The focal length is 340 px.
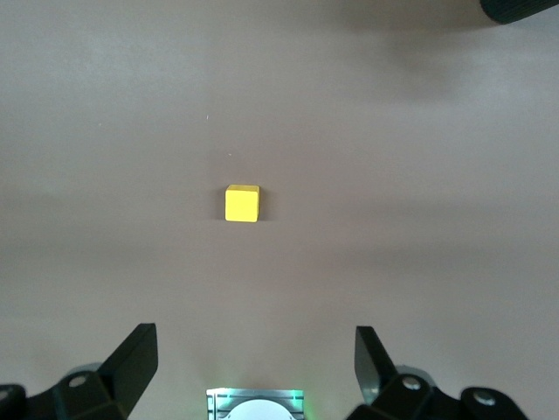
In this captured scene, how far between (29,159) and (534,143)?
2.737 feet

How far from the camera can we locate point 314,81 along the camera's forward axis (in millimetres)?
525

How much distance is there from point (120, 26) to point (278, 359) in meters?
0.634

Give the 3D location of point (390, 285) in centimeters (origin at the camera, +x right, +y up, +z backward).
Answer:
(20.1, -13.6, -61.9)

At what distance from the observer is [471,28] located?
50.6cm

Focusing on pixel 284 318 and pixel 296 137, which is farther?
pixel 284 318

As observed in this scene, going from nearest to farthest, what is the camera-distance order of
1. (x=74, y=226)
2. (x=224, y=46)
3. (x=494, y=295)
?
(x=224, y=46)
(x=74, y=226)
(x=494, y=295)

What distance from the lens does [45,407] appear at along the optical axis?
0.329 feet

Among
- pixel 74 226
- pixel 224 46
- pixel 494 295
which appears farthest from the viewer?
pixel 494 295

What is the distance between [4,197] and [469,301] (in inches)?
33.41

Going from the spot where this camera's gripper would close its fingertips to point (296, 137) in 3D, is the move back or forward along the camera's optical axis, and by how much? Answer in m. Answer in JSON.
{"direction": "forward", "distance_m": 0.384}

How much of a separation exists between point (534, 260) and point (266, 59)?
23.08 inches

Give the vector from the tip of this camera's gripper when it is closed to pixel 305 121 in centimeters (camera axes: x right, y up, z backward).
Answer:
(4.9, 20.4, -37.7)

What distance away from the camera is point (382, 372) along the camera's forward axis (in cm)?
11.4

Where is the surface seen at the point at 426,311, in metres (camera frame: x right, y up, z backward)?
(0.273, -0.188, -0.634)

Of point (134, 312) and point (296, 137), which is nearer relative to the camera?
point (296, 137)

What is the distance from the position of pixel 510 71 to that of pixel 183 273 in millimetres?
634

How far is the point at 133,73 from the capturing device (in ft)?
1.705

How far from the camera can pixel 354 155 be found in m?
0.555

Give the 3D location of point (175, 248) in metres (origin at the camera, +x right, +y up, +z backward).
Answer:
(-0.187, -0.066, -0.598)

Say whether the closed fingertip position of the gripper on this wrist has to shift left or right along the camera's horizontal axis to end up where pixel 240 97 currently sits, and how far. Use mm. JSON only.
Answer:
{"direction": "left", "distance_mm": 54}

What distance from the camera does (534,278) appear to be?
617 millimetres

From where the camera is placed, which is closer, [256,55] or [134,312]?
[256,55]

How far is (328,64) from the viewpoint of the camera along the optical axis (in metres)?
0.518

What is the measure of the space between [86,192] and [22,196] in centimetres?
11.1

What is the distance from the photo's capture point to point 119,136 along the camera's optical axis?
0.546 metres

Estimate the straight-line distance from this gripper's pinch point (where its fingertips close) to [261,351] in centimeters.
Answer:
53.7
